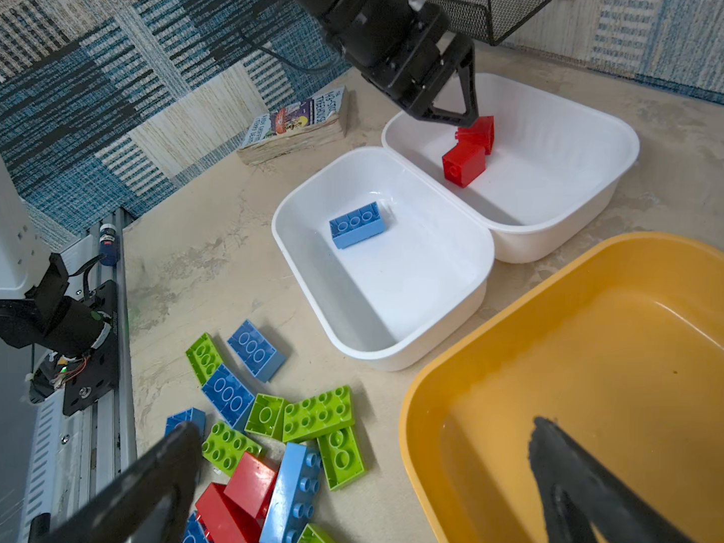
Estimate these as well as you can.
Input: Moving sideways, through which edge could the yellow tub at x=679, y=362 leave the frame only after the longer trip: left or right?
Output: left
Input: In a list sorted by decreasing x-coordinate, would an object exactly at the image centre come before or after the yellow tub at x=679, y=362?
Output: after
